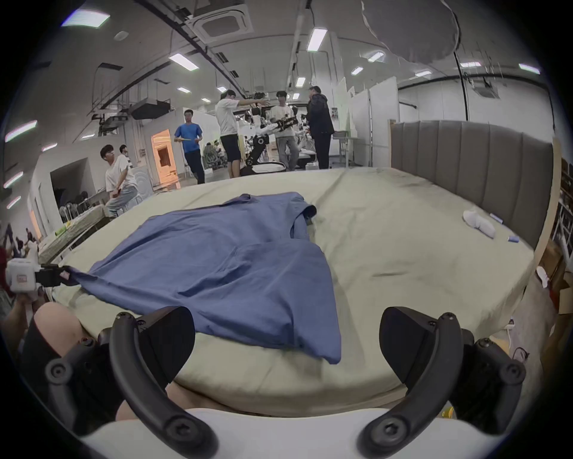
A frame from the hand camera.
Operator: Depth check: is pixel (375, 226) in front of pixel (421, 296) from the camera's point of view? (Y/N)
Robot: N
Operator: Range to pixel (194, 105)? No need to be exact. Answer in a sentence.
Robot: The camera is 574 cm from pixel (194, 105).
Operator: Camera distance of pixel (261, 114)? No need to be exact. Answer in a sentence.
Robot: Pixel (261, 114) sits about 209 cm away.
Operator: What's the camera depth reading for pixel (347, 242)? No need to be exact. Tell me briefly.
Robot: Approximately 31 cm.
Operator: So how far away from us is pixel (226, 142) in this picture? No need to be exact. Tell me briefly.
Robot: Approximately 234 cm.
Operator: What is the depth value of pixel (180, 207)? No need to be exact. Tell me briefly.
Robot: About 66 cm from the camera.
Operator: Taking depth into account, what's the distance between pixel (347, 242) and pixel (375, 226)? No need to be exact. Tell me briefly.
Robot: Best guess: 10 cm.
